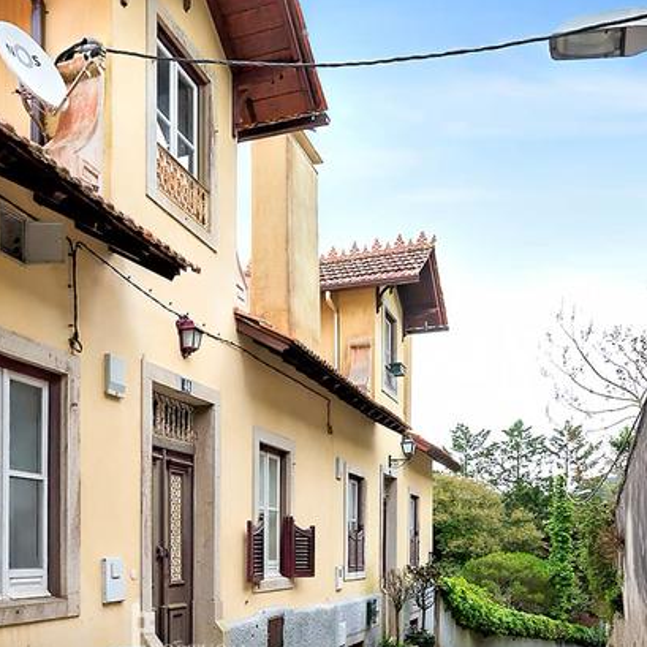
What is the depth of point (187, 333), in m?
9.656
